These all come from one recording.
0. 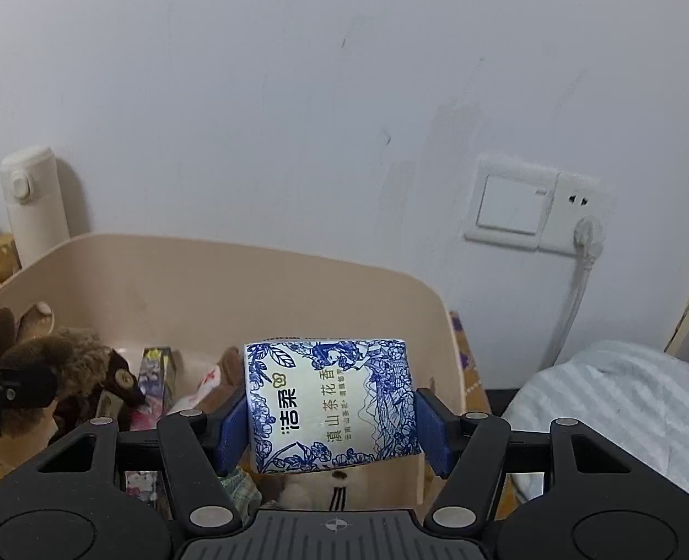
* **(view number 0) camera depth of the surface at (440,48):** 12.5 inches
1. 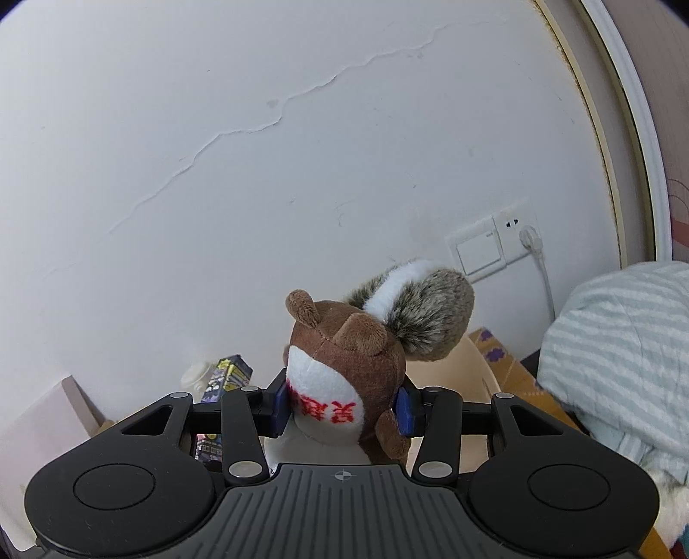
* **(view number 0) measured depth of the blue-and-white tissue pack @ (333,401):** 5.1 inches
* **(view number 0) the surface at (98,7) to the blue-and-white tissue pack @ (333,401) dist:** 16.2 inches
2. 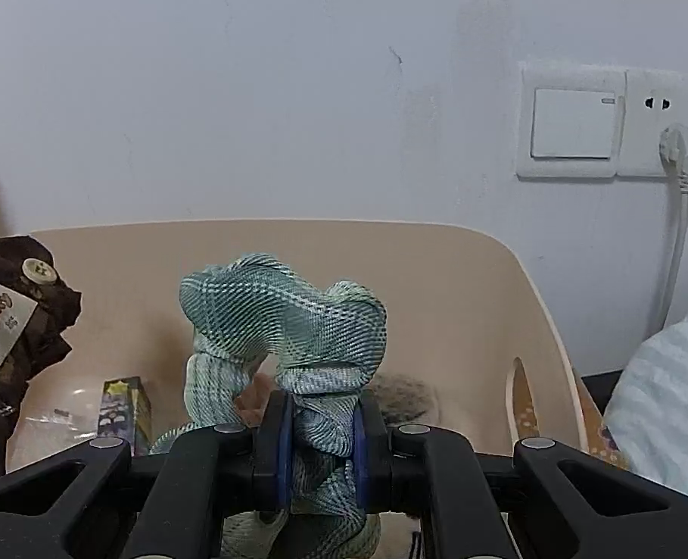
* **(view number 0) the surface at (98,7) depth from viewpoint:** 11.0 inches
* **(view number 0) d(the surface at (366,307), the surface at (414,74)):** 8.3 inches
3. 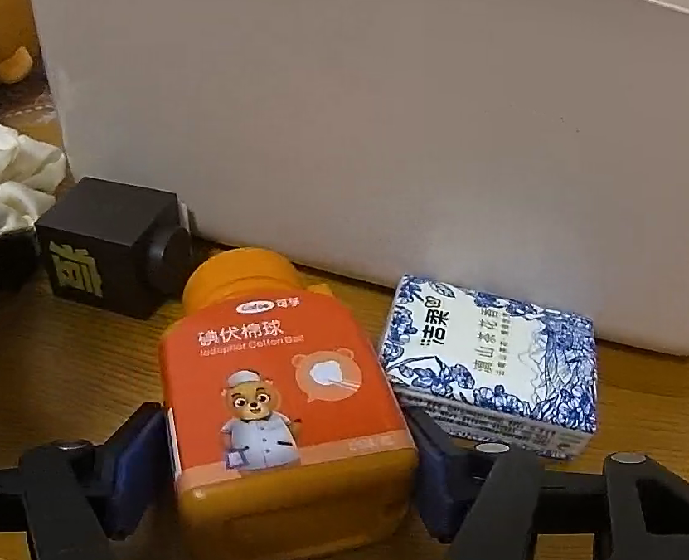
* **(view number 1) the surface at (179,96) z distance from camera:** 14.4 inches
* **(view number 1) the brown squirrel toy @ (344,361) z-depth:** 4.4 inches
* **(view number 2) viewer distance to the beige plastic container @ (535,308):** 8.5 inches
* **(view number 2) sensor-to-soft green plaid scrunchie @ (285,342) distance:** 5.1 inches
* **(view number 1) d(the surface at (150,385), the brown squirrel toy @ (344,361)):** 23.2 inches
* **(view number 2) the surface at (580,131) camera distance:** 15.5 inches
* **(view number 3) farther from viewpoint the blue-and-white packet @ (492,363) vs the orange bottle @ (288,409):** the blue-and-white packet
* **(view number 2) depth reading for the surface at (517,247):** 17.5 inches
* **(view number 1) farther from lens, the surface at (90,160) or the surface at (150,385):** the surface at (150,385)
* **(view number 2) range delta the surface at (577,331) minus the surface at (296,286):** 14.2 inches
